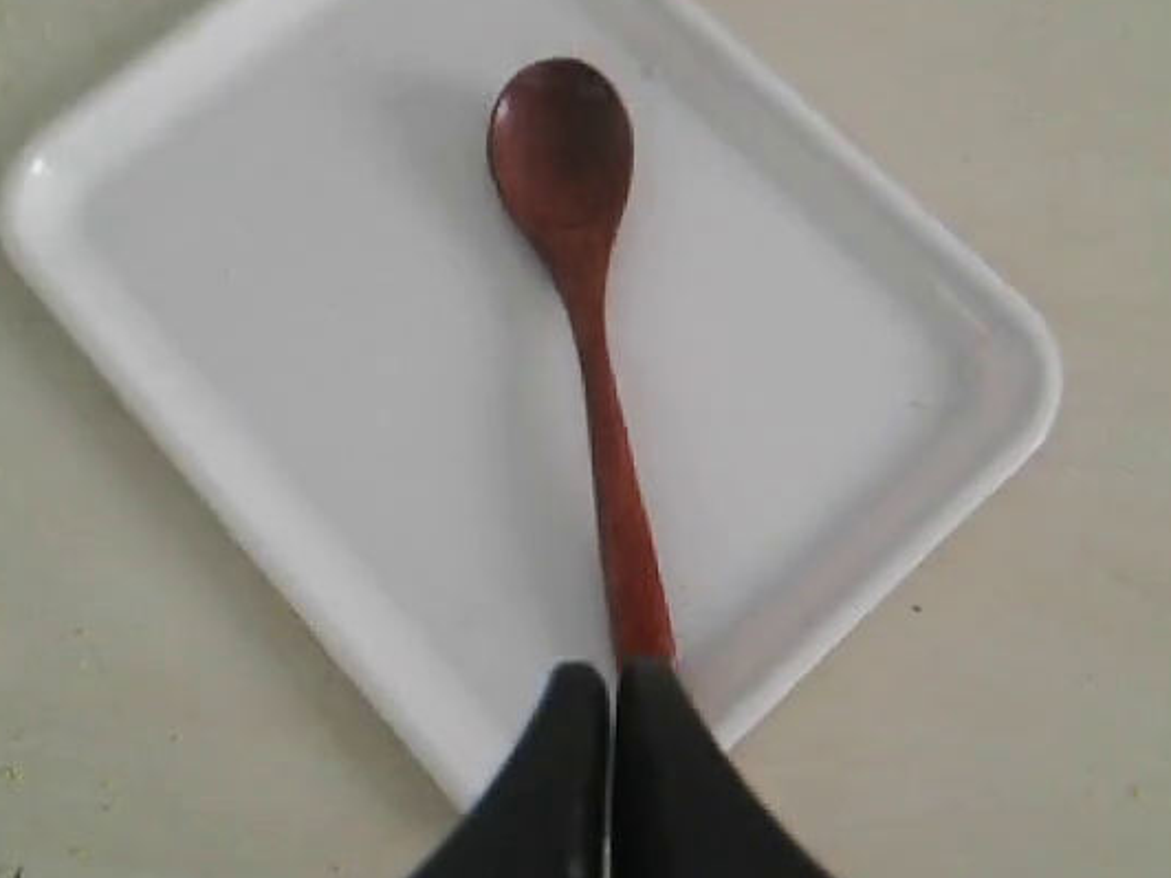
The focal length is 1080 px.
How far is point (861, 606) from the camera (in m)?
0.277
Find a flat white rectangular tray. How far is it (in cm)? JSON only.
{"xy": [203, 300], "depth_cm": 31.5}
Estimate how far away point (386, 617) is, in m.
0.283
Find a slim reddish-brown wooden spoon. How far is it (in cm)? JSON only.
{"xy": [602, 388], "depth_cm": 29.9}
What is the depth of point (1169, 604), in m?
0.281
